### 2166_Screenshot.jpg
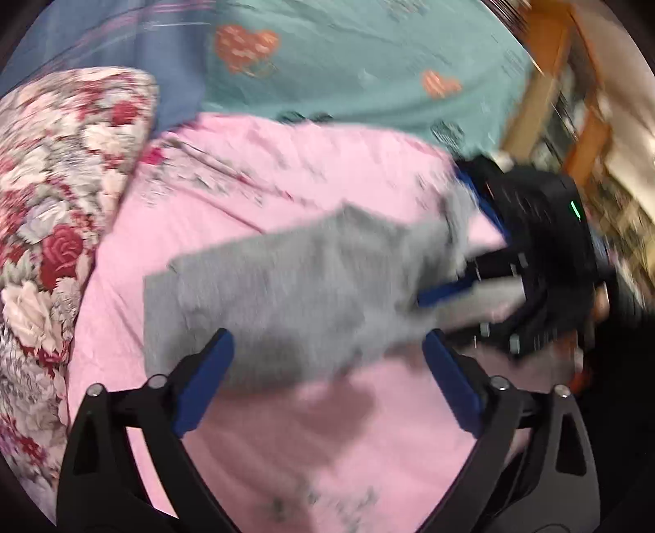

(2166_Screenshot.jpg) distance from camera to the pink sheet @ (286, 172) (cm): 43.0
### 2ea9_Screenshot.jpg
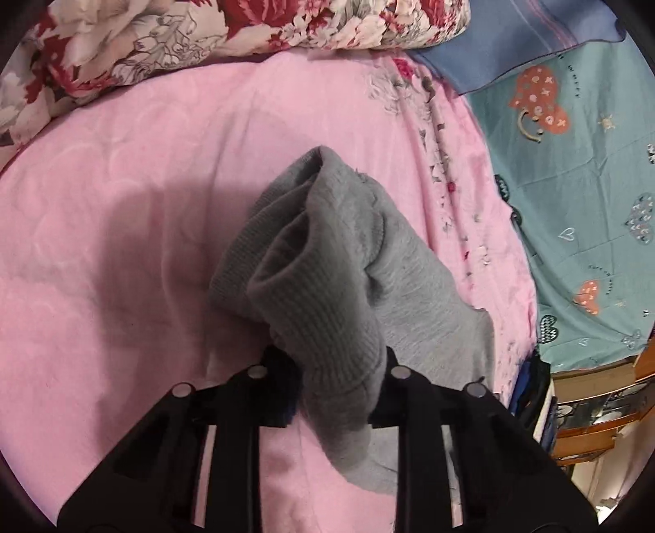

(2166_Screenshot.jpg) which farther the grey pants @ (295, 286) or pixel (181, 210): pixel (181, 210)
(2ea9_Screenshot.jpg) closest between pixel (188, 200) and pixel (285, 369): pixel (285, 369)
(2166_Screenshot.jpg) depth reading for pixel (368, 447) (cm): 18.9
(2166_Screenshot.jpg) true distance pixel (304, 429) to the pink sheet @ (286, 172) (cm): 39.6
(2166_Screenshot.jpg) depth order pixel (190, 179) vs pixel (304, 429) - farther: pixel (190, 179)
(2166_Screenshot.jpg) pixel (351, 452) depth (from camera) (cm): 18.4
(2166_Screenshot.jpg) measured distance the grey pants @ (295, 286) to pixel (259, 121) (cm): 43.5
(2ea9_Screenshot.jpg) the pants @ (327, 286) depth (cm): 7.3
